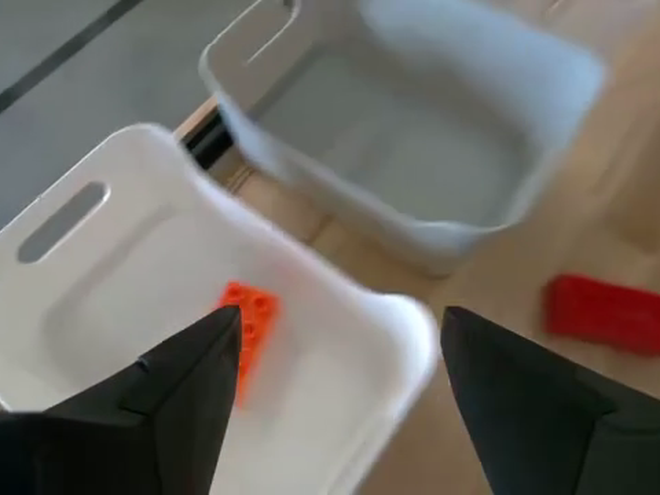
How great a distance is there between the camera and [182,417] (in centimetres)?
6.5

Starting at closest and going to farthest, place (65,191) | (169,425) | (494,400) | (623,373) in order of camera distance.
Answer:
(169,425)
(494,400)
(65,191)
(623,373)

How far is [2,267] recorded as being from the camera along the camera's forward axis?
20.6 cm

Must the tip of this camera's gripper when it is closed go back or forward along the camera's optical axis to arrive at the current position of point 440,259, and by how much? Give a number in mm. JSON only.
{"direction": "forward", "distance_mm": 138}

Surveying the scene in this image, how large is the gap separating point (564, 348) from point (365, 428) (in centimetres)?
12.4

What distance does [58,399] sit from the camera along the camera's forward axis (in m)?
0.231

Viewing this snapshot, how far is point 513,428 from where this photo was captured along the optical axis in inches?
3.10

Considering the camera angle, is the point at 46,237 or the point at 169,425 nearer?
the point at 169,425

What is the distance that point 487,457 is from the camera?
8.8 centimetres

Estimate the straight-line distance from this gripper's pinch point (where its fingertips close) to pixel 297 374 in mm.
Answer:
153

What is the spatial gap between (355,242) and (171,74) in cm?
144.0

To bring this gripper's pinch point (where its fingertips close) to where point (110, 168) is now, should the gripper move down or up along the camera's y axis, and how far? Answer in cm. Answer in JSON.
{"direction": "up", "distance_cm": 6.2}

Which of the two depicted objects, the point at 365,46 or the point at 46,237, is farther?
the point at 365,46

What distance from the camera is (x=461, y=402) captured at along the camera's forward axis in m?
0.098

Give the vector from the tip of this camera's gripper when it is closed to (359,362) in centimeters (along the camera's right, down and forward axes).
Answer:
(1.2, 4.5, 14.5)

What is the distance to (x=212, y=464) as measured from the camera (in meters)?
0.082

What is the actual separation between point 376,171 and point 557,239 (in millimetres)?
124

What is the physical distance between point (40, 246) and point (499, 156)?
290mm

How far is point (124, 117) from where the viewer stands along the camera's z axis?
4.614ft

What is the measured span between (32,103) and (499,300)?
5.497 ft

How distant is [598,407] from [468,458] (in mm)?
198

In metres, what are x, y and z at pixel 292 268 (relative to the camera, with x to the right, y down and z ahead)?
(-0.023, 0.013, 0.264)

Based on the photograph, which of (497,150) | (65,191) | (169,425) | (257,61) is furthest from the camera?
(497,150)

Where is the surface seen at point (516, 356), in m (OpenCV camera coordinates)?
(0.033, 0.019, 0.080)

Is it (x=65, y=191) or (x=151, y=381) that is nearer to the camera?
(x=151, y=381)

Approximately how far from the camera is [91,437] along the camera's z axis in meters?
0.042

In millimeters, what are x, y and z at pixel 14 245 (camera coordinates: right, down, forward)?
(-153, -1, 206)
